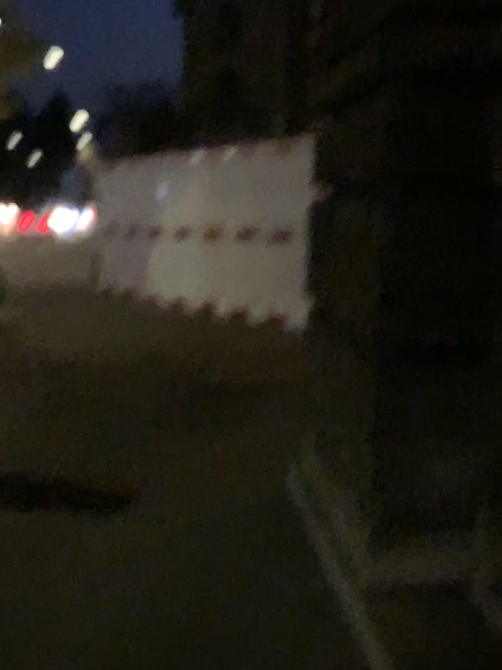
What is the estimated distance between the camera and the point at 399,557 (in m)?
3.82

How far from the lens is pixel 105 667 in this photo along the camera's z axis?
3.29 meters

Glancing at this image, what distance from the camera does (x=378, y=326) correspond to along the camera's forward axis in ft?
12.0

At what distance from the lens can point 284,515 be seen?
4842 mm

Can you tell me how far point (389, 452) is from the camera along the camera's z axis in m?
3.70

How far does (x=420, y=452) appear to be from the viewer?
12.1 feet

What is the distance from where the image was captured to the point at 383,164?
3610 millimetres
